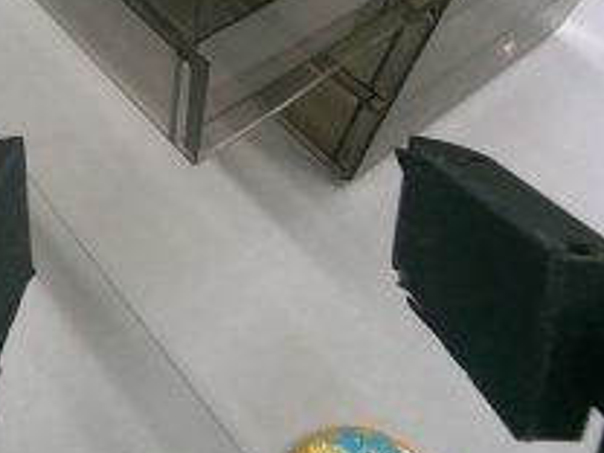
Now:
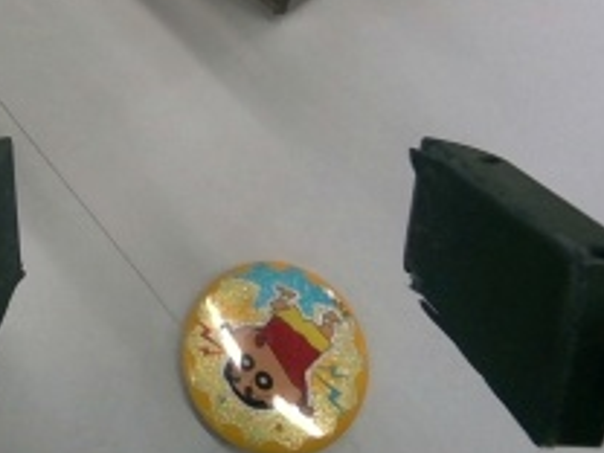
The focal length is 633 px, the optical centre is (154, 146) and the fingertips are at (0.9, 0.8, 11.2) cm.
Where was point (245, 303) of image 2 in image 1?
out of view
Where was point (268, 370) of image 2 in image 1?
out of view
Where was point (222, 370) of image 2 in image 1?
out of view
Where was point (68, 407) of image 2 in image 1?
out of view
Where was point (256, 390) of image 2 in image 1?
out of view
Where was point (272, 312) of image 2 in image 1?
out of view
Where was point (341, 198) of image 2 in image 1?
[417, 362]
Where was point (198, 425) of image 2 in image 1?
out of view
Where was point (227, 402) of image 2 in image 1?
out of view
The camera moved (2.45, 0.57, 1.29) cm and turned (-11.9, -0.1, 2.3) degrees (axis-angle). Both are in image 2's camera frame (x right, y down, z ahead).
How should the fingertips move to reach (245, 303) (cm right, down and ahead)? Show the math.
Match in image 1: out of view, so can't triangulate
Depth ≈ 14.9 cm
Right of the camera = (x - centre x) · depth / focal length = (245 - 154) · 14.9 / 633 = 2.1 cm
Down from the camera = (y - centre y) · depth / focal length = (303 - 146) · 14.9 / 633 = 3.7 cm
Offset = (right, down, depth) - fingertips = (2.1, 3.7, 14.9) - (0.9, 0.8, 11.2) = (1.2, 2.9, 3.7) cm
Between the fingers? no
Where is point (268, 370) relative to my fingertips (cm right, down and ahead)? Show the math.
Match in image 1: out of view, so can't triangulate
Depth ≈ 14.3 cm
Right of the camera = (x - centre x) · depth / focal length = (268 - 154) · 14.3 / 633 = 2.6 cm
Down from the camera = (y - centre y) · depth / focal length = (370 - 146) · 14.3 / 633 = 5.1 cm
Offset = (right, down, depth) - fingertips = (2.6, 5.1, 14.3) - (0.9, 0.8, 11.2) = (1.7, 4.3, 3.1) cm
Between the fingers? no
